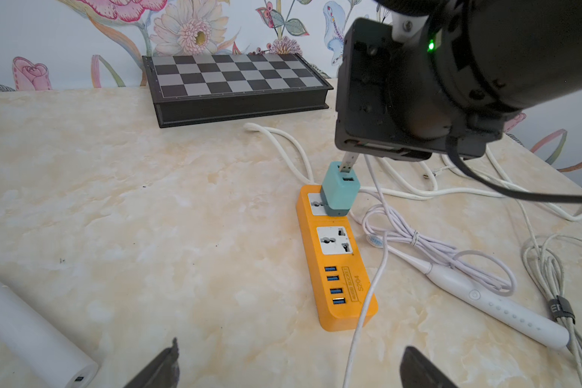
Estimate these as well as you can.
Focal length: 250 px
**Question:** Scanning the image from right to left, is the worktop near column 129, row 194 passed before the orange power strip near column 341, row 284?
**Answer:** No

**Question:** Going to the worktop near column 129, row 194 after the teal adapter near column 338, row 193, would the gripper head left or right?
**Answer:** Left

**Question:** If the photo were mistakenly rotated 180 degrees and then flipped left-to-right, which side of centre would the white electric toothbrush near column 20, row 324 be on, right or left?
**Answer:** Left

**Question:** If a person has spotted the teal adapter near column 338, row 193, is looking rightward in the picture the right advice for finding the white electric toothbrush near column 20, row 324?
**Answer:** No

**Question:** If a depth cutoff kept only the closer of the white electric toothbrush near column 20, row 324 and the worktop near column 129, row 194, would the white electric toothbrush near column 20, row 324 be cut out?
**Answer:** No

